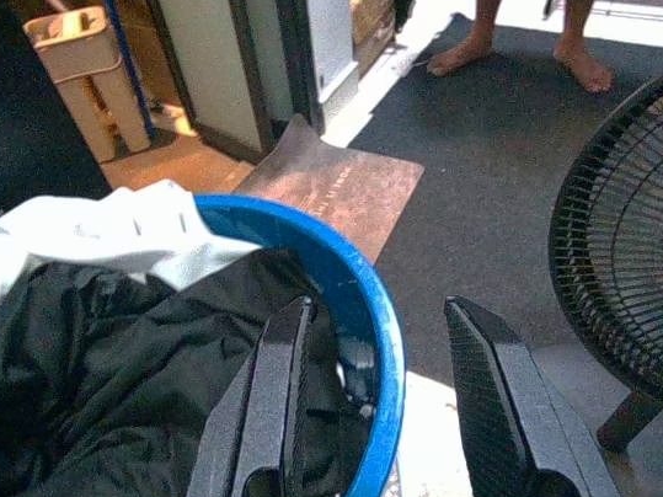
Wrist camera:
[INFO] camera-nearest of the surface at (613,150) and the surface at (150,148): the surface at (613,150)
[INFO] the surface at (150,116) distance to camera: 122.2 centimetres
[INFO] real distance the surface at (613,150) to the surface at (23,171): 46.8 centimetres
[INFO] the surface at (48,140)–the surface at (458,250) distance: 72.8 centimetres
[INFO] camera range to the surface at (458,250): 94.8 centimetres
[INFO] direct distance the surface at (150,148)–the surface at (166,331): 101.2 centimetres
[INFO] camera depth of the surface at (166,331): 33.2 centimetres
